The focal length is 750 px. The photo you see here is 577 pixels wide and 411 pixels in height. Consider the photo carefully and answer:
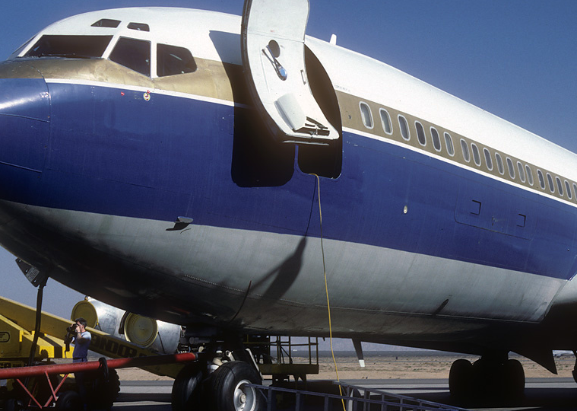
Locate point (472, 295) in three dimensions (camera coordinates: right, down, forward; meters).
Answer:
(2.77, 1.36, 11.33)

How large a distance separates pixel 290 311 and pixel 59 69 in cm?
393

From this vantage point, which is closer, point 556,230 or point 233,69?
point 233,69

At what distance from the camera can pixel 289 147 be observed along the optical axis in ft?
28.3

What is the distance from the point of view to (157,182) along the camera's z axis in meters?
7.71

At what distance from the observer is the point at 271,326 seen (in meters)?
9.59

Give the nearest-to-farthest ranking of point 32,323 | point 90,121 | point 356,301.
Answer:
1. point 90,121
2. point 356,301
3. point 32,323

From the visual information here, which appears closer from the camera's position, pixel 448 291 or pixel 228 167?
pixel 228 167

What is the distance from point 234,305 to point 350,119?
106 inches

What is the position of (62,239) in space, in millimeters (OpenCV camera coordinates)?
(-2253, 337, 7474)

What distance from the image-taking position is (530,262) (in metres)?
12.3

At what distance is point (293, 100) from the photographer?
8.50m

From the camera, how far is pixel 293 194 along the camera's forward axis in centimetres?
864

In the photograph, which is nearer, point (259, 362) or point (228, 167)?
point (228, 167)

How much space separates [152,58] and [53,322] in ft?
30.9

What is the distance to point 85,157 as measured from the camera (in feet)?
24.1

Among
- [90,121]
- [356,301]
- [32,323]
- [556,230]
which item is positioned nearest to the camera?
[90,121]

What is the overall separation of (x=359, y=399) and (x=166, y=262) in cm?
260

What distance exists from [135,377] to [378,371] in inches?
639

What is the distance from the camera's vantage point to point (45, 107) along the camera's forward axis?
7.27 m

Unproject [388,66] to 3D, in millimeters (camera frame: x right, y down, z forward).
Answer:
(1511, -2089, 11410)

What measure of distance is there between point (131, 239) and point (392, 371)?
146 feet

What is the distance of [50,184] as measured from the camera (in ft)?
23.6
